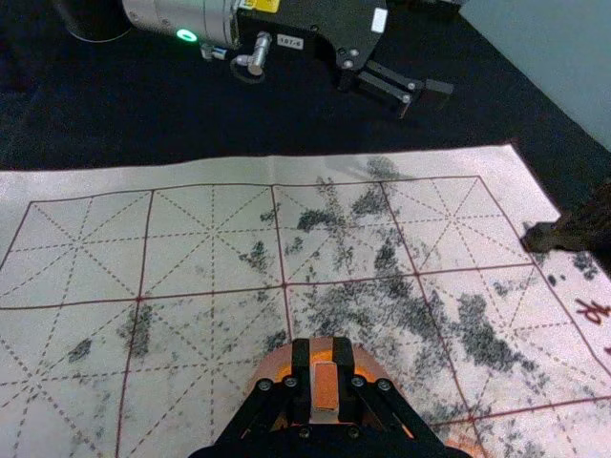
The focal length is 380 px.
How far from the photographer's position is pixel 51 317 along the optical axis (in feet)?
0.79

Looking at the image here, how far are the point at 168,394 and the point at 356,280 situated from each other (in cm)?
14.1

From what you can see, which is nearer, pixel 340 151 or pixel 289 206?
pixel 289 206

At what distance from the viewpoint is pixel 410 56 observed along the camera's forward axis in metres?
0.49

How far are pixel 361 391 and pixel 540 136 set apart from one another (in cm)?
37.8

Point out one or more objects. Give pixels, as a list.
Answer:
- small block (325, 386)

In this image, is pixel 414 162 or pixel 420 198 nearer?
pixel 420 198

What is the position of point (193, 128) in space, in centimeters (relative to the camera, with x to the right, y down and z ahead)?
(-10.7, -9.9, 36.6)

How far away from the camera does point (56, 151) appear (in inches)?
13.22

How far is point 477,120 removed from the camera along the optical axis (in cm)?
40.7

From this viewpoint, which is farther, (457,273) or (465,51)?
(465,51)

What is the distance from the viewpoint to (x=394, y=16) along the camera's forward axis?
572mm

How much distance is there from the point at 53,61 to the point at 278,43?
12.92 inches

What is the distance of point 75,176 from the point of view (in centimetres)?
31.7

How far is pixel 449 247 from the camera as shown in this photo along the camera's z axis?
29.4 cm

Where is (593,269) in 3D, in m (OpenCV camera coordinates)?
(0.223, 0.031, 0.287)

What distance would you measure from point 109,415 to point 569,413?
0.863ft

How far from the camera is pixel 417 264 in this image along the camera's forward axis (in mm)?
282
